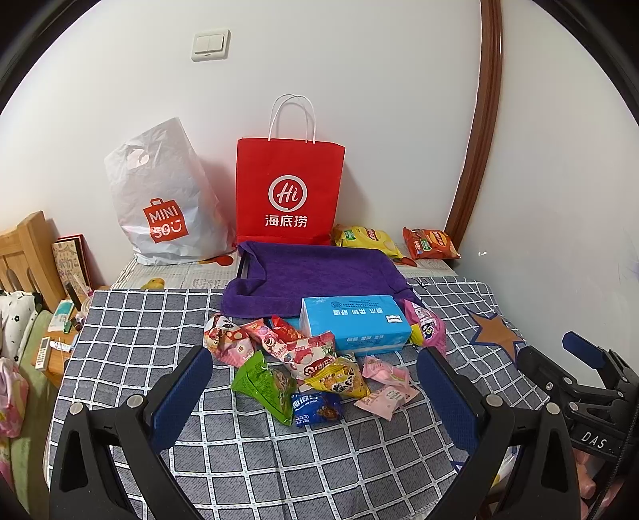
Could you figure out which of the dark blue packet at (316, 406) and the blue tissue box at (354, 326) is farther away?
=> the blue tissue box
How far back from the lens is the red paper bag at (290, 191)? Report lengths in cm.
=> 51.3 centimetres
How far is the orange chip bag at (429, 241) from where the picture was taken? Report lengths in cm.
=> 69.9 centimetres
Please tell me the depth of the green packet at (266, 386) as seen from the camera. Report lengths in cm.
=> 25.2 centimetres
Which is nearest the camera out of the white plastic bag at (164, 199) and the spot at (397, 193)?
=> the white plastic bag at (164, 199)
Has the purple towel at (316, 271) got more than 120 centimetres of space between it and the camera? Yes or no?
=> no
